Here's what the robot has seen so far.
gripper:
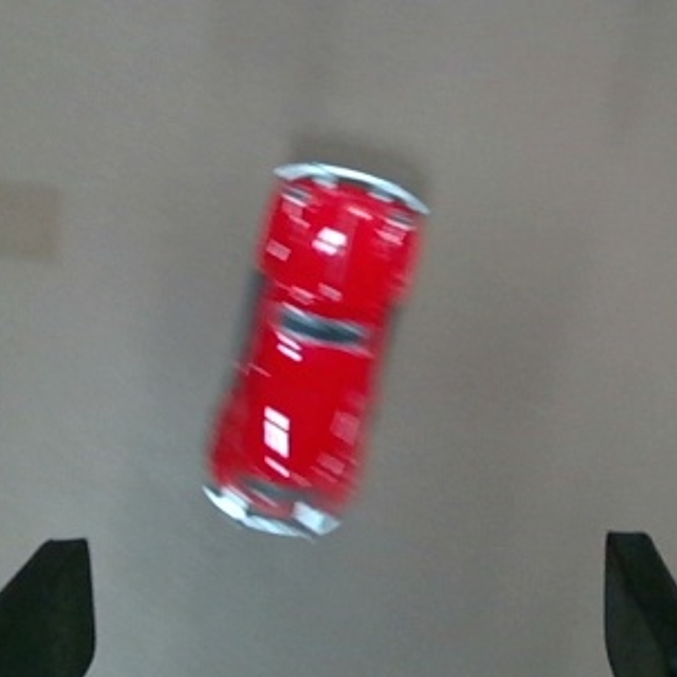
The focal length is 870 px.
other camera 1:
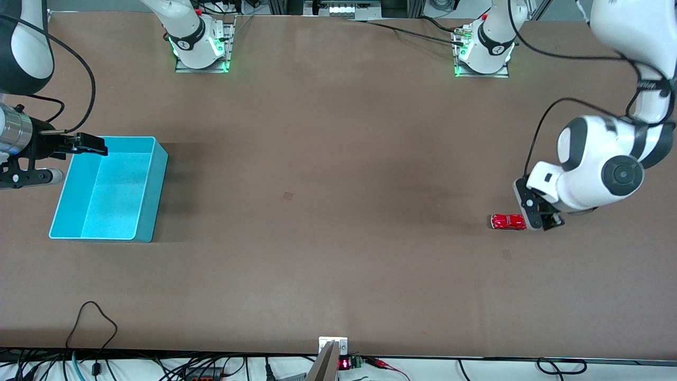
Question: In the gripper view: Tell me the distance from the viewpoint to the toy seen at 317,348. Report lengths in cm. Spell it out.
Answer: twenty-five centimetres

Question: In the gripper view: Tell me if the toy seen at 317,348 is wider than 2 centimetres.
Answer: yes

